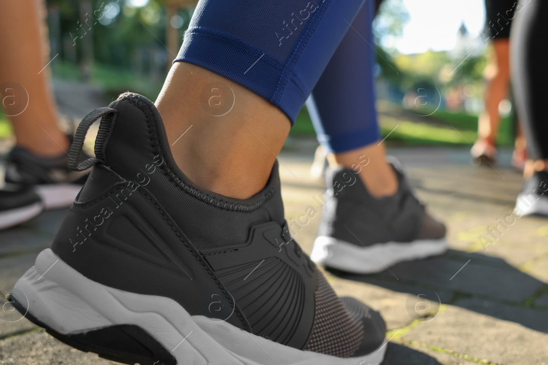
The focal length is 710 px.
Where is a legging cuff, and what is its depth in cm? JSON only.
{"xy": [244, 67], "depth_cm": 48.8}
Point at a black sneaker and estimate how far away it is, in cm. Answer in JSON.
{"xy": [188, 272], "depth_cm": 50.1}
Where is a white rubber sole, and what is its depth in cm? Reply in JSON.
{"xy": [174, 328], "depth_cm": 48.7}
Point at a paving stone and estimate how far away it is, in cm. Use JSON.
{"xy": [512, 336], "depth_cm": 66.1}
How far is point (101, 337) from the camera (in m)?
0.474
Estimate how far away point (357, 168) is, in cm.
86.1
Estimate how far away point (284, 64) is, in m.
0.502
